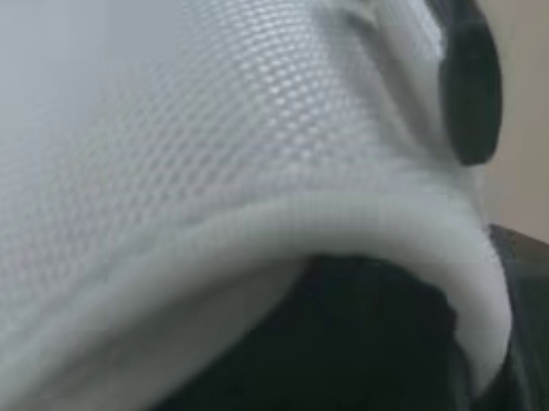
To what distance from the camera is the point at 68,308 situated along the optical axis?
0.06 meters

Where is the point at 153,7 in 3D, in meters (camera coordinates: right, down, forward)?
(-0.011, -0.019, 0.083)

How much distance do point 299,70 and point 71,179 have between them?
0.068 feet

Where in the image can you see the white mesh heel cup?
(128, 189)

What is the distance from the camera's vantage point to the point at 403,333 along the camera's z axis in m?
0.06

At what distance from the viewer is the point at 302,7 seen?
7.6cm

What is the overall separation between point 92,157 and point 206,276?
0.056 feet

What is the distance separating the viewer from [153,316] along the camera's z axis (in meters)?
0.06

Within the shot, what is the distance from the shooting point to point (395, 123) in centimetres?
6.6

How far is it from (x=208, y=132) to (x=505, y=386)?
0.03 m

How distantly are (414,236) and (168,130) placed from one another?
0.071 feet

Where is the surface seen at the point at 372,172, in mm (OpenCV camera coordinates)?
(7, -2, 62)

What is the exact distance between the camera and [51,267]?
0.07 metres

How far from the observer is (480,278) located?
0.205 ft

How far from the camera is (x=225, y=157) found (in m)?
0.06
